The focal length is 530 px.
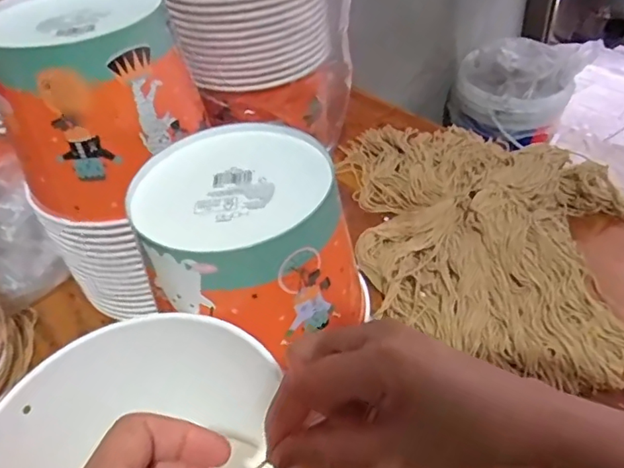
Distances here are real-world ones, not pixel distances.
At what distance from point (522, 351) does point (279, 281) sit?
217mm

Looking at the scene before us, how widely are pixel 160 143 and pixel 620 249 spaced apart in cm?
43.5

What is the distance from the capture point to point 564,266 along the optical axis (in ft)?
1.47

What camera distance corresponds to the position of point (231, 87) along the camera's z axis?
53.4cm

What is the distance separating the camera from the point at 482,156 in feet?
1.85

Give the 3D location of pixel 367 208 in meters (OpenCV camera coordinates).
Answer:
(0.062, -0.028, 0.579)

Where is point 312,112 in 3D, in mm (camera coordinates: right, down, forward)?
(1, -132, 573)

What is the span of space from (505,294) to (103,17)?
1.266 ft

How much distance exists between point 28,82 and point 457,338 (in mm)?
364

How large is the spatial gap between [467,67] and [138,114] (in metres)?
1.11

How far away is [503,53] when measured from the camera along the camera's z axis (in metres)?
1.26

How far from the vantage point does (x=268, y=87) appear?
542mm

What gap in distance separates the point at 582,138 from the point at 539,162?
4.586 ft

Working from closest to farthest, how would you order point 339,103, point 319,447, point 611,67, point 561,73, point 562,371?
point 319,447 → point 562,371 → point 339,103 → point 561,73 → point 611,67

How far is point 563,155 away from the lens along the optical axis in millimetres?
547

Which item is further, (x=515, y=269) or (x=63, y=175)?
(x=515, y=269)

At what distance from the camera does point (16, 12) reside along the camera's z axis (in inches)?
15.65

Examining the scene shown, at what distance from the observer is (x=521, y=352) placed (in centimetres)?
40.7

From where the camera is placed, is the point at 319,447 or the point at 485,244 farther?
the point at 485,244

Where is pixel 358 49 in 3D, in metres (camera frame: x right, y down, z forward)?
(0.169, -0.665, 1.884)

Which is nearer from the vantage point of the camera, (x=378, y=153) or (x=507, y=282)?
(x=507, y=282)

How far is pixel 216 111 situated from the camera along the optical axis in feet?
1.82

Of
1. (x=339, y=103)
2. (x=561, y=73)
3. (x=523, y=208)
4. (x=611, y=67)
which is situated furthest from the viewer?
(x=611, y=67)
